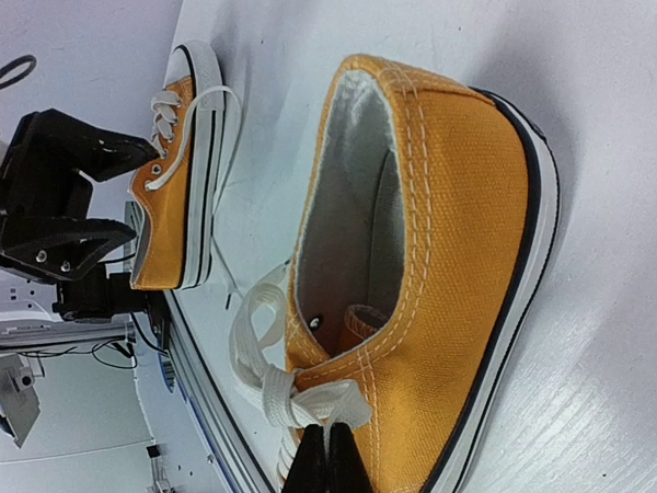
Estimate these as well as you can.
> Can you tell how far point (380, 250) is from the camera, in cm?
13.7 cm
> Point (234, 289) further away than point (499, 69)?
Yep
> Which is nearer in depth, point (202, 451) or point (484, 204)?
Point (484, 204)
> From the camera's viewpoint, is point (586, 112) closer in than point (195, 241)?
Yep
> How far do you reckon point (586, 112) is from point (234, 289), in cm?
27.9 cm
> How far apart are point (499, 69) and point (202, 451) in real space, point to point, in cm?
49.9 cm
